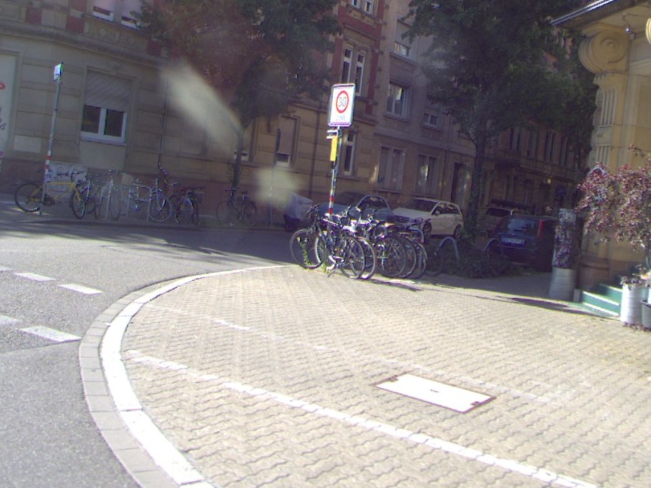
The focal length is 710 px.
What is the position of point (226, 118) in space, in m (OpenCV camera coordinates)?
(-3.51, -4.30, 25.15)

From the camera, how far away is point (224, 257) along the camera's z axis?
13.3 metres

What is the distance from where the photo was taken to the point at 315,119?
1148 inches

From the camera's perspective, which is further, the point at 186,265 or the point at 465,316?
the point at 186,265

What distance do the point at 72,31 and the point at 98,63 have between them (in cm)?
117

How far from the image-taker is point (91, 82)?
2101 centimetres

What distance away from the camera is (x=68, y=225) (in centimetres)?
1578

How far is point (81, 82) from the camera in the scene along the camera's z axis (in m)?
20.5

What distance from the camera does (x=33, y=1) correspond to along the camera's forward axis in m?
19.5

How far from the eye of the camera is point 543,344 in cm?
767

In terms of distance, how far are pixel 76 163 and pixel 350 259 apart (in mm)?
12296

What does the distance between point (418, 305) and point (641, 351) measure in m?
2.88

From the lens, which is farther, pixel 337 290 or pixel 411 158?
pixel 411 158

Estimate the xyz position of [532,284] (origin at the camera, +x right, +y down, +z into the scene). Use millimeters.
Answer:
(4242, 779, 14292)

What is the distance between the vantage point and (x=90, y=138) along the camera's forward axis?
21.3 m

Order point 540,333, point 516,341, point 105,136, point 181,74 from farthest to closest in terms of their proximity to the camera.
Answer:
point 181,74 → point 105,136 → point 540,333 → point 516,341

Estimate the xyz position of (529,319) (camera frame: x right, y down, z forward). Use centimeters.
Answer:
(266, 93, 911)

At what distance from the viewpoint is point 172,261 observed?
11.6 metres

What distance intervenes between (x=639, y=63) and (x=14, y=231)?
11.3m

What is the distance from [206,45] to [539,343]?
13.3 metres

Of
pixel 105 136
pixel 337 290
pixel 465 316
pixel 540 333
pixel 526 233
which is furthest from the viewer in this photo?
pixel 105 136

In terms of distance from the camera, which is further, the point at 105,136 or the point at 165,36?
the point at 105,136

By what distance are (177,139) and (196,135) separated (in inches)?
40.4
